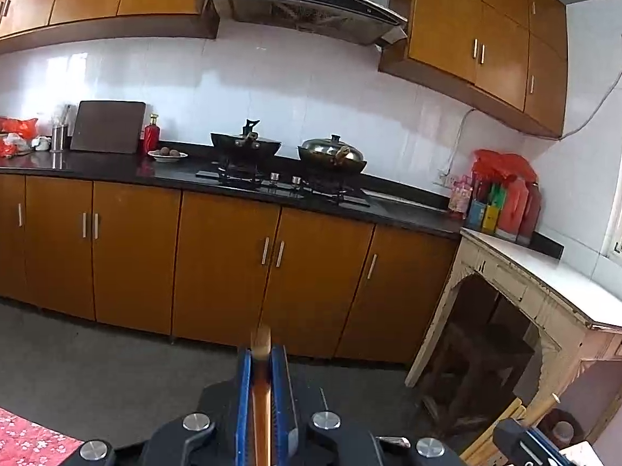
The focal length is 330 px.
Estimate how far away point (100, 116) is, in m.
1.548
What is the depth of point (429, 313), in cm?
144.1
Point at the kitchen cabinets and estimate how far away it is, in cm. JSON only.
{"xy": [208, 256], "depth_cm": 132.3}
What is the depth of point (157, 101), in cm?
159.0
